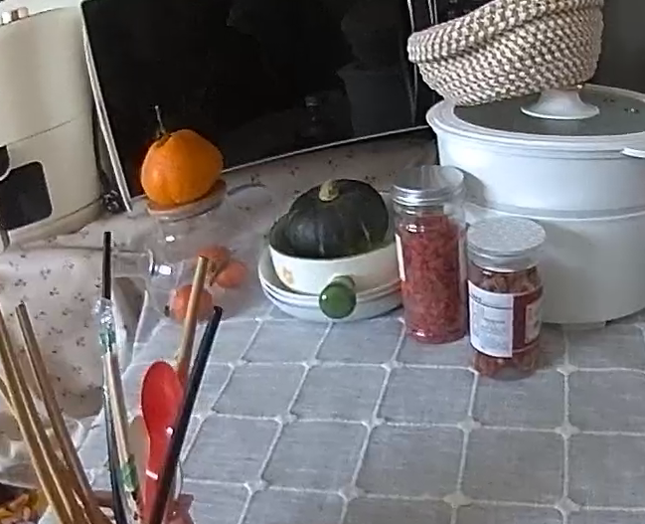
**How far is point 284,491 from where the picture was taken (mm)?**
404 millimetres

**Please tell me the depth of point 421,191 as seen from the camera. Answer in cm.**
46.6 centimetres

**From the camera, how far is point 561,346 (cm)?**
48.5 centimetres

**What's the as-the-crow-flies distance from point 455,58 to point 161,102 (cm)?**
31.5 centimetres

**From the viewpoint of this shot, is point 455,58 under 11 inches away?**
no

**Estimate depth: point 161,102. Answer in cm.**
64.2 centimetres

